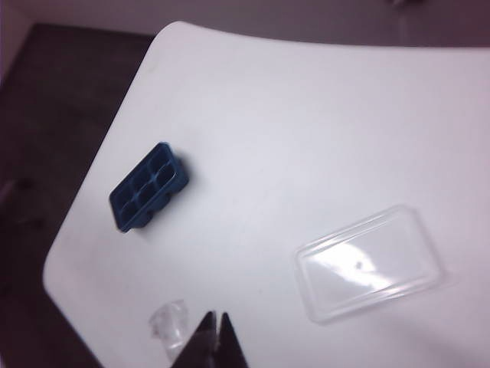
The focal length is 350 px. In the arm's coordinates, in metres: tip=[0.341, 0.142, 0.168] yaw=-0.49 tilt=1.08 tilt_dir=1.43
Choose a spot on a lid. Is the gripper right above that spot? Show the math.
Lid: at (369, 261)
Going straight down, the gripper lands at: (396, 338)
Error right in the picture ≈ -0.012 m
Error up in the picture ≈ 0.058 m
Picture right, in the arm's axes = (cos(yaw), sin(yaw)) = (cos(-0.49), sin(-0.49)) = (0.882, -0.471)
Picture up, in the arm's axes = (-sin(yaw), cos(yaw)) = (0.471, 0.882)
Move = error right · picture right + error up · picture up = -0.012 · (0.882, -0.471) + 0.058 · (0.471, 0.882) = (0.017, 0.057) m
Goal = tip + move = (0.341, 0.142) + (0.017, 0.057) = (0.358, 0.199) m
Length of the move = √(0.017² + 0.057²) = 0.059 m
Lined up (within 0.02 m)? 0.059 ≥ 0.02, so no
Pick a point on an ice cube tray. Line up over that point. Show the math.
Ice cube tray: at (148, 187)
Going straight down, the gripper lands at: (396, 338)
Error right in the picture ≈ -0.266 m
Error up in the picture ≈ 0.169 m
Picture right, in the arm's axes = (cos(yaw), sin(yaw)) = (cos(-0.49), sin(-0.49)) = (0.882, -0.471)
Picture up, in the arm's axes = (-sin(yaw), cos(yaw)) = (0.471, 0.882)
Move = error right · picture right + error up · picture up = -0.266 · (0.882, -0.471) + 0.169 · (0.471, 0.882) = (-0.155, 0.274) m
Goal = tip + move = (0.341, 0.142) + (-0.155, 0.274) = (0.186, 0.416) m
Length of the move = √((-0.155)² + 0.274²) = 0.315 m
Lined up already (within 0.02 m)? 0.315 ≥ 0.02, so no
